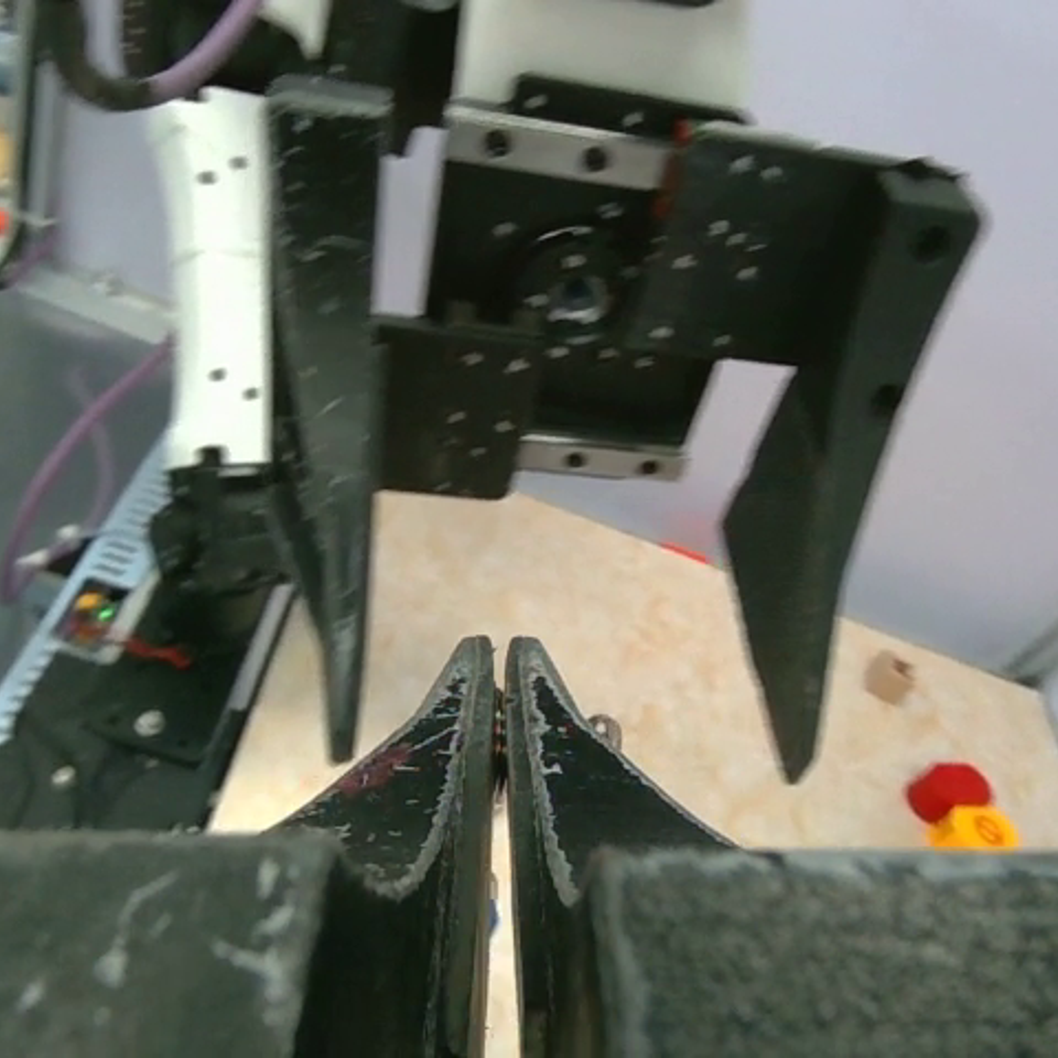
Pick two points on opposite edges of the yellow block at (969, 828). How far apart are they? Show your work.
Real size ≈ 6.4 cm
Opposite edges: (931, 828), (1015, 828)
Apparent size = 1015 - 931 = 84 px
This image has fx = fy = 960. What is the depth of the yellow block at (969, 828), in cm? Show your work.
Depth = focal length × real size / apparent size = 960 × 6.4 / 84 = 73.1 cm
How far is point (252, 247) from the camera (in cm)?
48.4
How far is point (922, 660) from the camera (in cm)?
89.2
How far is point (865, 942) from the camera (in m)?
0.032
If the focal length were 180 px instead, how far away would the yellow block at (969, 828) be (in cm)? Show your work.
Depth = focal length × real size / apparent size = 180 × 6.4 / 84 = 13.7 cm
